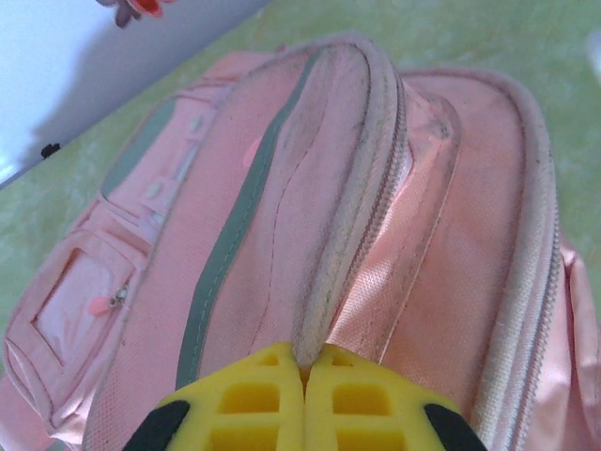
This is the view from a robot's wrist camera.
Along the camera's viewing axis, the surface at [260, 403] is 0.072 meters out.
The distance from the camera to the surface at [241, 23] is 0.442 meters.
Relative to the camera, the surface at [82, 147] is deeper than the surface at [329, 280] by 0.337 meters.
